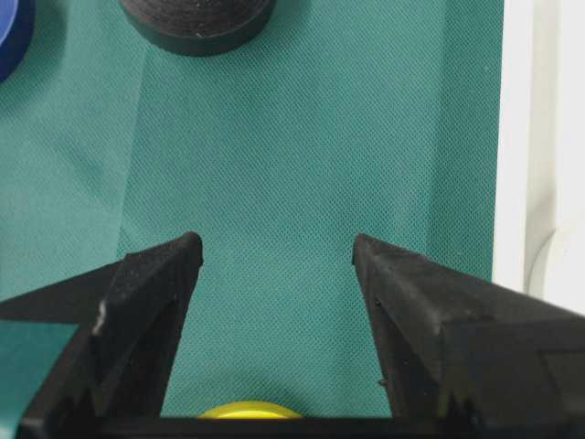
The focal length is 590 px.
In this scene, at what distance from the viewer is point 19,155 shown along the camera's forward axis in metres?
0.240

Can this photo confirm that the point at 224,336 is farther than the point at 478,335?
Yes

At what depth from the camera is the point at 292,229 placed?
0.244m

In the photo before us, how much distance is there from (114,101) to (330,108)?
0.090 meters

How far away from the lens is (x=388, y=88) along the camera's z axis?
25.3 cm

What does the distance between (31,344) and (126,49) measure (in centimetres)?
19.3

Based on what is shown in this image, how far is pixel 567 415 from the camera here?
7.9 cm

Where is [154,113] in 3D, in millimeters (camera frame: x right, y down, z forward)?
(-56, -47, 246)

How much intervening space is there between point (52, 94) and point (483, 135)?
18.1 centimetres

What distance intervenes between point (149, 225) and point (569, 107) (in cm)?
18.5

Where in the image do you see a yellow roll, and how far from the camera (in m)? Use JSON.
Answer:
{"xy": [249, 410], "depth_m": 0.220}

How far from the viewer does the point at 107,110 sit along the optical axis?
0.803 feet

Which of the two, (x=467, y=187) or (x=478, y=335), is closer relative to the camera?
(x=478, y=335)

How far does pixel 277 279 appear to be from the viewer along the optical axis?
0.241 metres

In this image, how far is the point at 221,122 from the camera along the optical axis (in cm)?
24.7

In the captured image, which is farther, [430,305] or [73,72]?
[73,72]

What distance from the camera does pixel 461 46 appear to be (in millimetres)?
257

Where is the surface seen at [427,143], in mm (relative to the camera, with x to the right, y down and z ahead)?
(58, -36, 251)
